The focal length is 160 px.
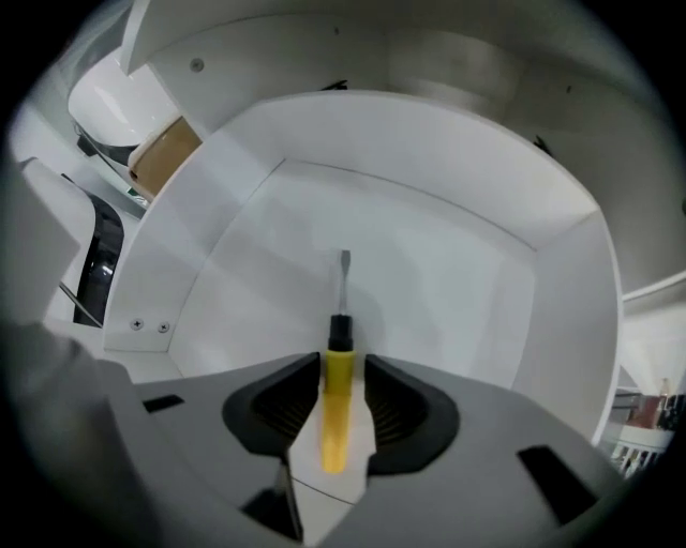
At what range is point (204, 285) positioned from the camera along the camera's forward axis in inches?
5.27

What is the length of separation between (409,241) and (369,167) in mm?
85

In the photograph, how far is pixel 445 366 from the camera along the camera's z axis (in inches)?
3.62

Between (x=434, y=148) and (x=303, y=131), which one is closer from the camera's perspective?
(x=434, y=148)

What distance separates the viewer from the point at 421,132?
0.280 ft

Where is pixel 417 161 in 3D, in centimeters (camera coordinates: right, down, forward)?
(5.9, -9.3, 11.0)

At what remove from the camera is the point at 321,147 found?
0.139 meters

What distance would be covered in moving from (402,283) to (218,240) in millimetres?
186

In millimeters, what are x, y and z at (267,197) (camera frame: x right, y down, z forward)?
(-83, -83, 154)

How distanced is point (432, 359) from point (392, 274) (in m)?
0.066

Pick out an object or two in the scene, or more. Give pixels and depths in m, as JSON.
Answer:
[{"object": "open white drawer", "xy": [440, 277], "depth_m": 0.109}, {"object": "screwdriver", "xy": [336, 398], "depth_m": 0.099}]

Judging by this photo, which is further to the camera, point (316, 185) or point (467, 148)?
point (316, 185)

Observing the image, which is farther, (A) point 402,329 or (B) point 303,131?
(B) point 303,131

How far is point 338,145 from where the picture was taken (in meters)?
0.129

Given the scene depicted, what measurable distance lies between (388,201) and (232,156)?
0.517ft

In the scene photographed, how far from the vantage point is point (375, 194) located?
0.136 meters

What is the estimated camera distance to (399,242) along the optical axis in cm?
12.0

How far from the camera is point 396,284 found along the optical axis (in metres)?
0.112
